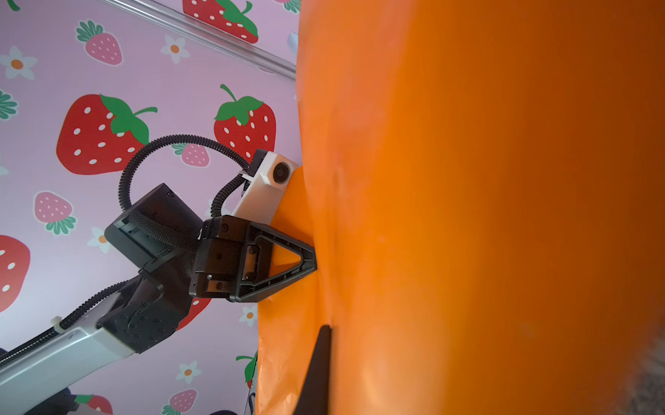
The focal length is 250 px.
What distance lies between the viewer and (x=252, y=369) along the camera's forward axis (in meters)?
0.791

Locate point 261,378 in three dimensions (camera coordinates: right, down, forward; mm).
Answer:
(-58, 130, 208)

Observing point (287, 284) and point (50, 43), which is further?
point (50, 43)

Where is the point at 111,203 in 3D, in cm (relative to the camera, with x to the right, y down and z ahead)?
(-54.1, -1.0, 61.6)

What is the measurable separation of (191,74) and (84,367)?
2.016 feet

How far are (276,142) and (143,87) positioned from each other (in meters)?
0.340

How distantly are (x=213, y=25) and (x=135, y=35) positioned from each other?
18.3 cm

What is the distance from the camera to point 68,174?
581 mm

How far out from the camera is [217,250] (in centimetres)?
22.3

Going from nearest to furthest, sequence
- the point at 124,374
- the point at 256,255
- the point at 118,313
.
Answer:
the point at 256,255, the point at 118,313, the point at 124,374

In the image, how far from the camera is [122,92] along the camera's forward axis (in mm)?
597

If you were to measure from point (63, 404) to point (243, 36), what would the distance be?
726mm

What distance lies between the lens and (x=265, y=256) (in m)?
0.233

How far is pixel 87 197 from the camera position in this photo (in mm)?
597

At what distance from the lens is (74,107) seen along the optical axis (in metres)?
0.570

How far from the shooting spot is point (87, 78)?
0.572m

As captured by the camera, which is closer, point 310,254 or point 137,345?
point 310,254

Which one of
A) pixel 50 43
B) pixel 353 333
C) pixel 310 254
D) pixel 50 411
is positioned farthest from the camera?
pixel 50 43

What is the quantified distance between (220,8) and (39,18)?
388 millimetres

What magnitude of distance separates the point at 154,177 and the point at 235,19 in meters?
0.414

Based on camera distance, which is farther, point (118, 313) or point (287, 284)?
point (118, 313)

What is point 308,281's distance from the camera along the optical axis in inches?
8.28

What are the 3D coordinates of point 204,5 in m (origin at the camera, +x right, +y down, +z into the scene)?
(-0.285, -0.421, 0.542)
